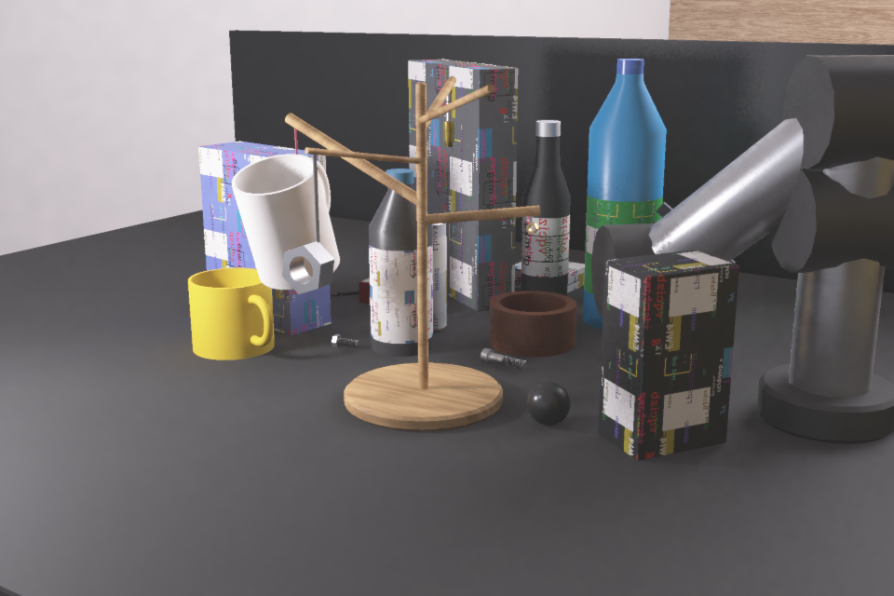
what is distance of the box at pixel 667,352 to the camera 89.7 centimetres.
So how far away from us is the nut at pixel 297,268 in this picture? 92.9 centimetres.
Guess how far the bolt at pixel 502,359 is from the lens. 113.8 centimetres.
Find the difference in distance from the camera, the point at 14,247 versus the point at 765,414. 228.4 centimetres.
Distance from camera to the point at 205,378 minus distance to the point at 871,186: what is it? 21.0 centimetres.
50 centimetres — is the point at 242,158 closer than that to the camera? No.
